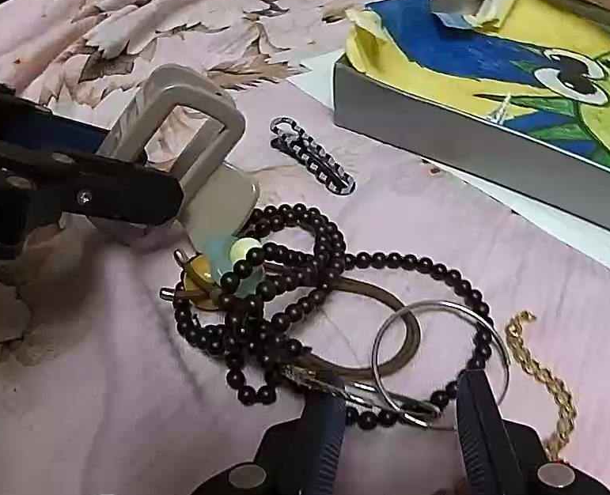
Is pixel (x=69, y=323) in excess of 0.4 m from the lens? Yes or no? no
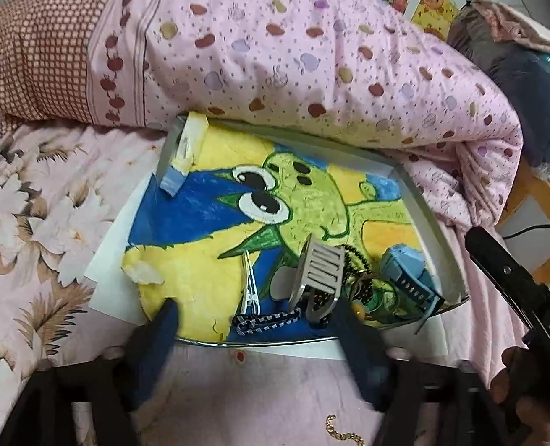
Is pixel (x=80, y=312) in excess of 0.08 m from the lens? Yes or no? yes
